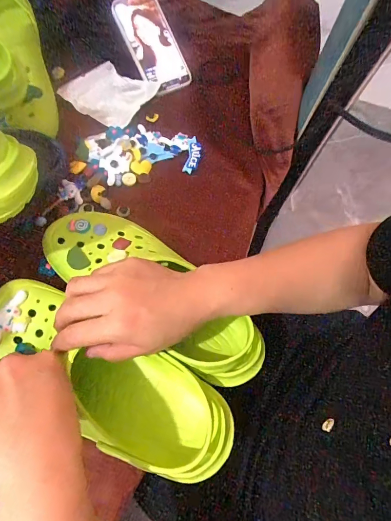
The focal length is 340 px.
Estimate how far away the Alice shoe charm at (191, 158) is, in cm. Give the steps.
Endpoints: (195, 137), (188, 174)
Real size ≈ 5.8 cm
Size in pixels = sqrt((195 - 188)^2 + (174 - 137)^2) = 38 px
Depth = focal length * real size / size in pixels = 340 * 5.8 / 38 = 51.9 cm
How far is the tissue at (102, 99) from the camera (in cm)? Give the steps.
Endpoints: (59, 87), (129, 123)
Real size ≈ 13.4 cm
Size in pixels = sqrt((129 - 59)^2 + (123 - 87)^2) = 79 px
Depth = focal length * real size / size in pixels = 340 * 13.4 / 79 = 57.7 cm
